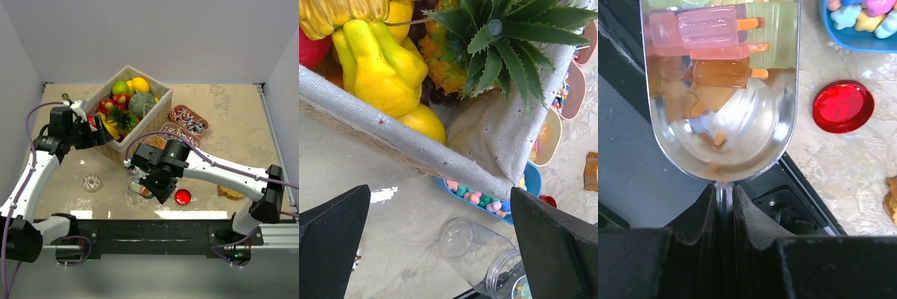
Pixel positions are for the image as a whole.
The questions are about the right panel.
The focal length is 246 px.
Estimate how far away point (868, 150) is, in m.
0.316
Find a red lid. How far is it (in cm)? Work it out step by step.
Pixel: (842, 106)
Endpoints: (812, 106), (874, 106)
Size in the image = 874 - 812 = 62 px
True size ≈ 6.6 cm
Distance from the camera = focal length × true size / size in the image = 246 × 6.6 / 62 = 26.2 cm
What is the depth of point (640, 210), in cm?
47.1
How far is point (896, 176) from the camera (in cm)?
33.7
